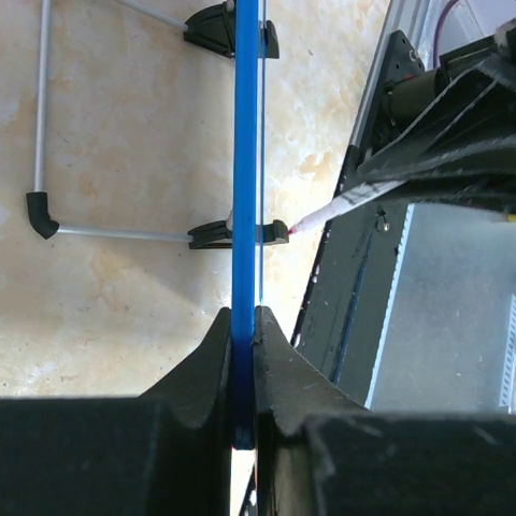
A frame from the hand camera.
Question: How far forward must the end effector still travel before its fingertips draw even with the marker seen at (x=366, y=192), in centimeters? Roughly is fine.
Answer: 12 centimeters forward.

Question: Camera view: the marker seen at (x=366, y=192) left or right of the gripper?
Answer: It's right for the marker seen at (x=366, y=192).

